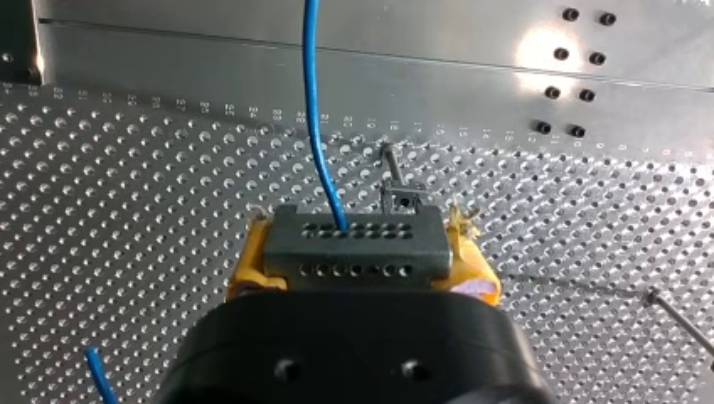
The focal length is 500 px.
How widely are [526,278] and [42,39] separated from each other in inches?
18.43

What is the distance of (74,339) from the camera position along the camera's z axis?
1.657 ft

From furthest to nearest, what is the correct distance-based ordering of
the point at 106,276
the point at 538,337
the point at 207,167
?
the point at 538,337 → the point at 106,276 → the point at 207,167

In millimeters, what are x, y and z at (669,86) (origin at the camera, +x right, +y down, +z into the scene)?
(262, -102, 422)

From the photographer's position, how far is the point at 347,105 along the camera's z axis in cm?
42.4

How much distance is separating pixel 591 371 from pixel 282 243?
51.6 centimetres

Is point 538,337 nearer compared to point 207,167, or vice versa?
point 207,167

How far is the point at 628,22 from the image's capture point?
0.403 metres

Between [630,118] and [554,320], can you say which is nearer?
[630,118]

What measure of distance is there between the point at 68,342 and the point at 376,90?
0.394 m

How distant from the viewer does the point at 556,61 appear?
1.357ft

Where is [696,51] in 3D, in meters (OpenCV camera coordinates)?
(0.279, -0.129, 0.412)

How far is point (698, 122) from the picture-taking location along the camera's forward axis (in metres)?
0.434

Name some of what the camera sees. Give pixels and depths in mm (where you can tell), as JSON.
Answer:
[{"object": "clip post", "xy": [396, 192], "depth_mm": 326}, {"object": "dark grey connector", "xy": [354, 248], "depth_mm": 117}, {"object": "blue cable", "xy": [314, 108]}]

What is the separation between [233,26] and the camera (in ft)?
1.310

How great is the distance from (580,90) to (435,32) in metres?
0.132

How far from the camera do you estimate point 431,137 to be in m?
0.435

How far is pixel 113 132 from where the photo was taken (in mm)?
429
